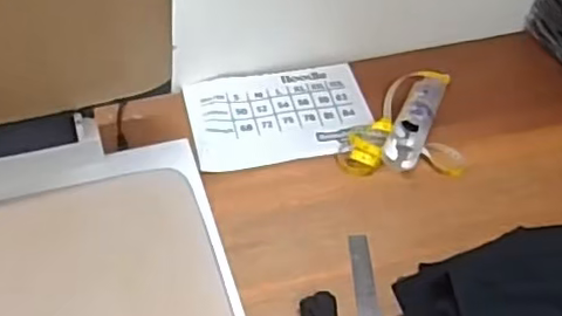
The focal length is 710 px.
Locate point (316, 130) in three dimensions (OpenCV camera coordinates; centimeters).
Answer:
(5.8, -4.5, 115.5)

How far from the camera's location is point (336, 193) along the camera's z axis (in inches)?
42.27

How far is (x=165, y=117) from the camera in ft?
3.87

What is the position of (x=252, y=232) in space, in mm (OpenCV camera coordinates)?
(-41, 107, 1028)

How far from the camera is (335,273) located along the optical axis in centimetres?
98.1

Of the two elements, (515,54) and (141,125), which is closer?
(141,125)

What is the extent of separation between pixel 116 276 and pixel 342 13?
629 mm

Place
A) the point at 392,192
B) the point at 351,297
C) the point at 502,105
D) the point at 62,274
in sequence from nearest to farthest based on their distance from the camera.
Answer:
the point at 62,274
the point at 351,297
the point at 392,192
the point at 502,105

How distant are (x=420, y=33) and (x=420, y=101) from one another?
20.8 cm

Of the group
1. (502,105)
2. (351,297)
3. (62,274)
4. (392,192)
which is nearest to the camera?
(62,274)

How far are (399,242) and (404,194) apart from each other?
90 millimetres

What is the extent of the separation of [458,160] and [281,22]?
38.5cm

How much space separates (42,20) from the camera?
72.0 centimetres

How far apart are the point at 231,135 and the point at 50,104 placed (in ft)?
0.97

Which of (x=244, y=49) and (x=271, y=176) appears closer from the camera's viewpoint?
(x=271, y=176)

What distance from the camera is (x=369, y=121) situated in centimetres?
116.1

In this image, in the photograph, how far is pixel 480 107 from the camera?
3.979 ft

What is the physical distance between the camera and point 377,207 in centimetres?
104.6

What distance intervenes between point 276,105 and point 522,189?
0.42 meters

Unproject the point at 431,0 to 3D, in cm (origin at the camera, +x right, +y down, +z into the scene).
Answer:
(26.9, -28.2, 126.7)

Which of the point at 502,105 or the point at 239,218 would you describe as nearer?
the point at 239,218

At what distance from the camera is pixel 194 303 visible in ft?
2.64

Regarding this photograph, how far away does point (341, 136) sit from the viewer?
114.0 cm
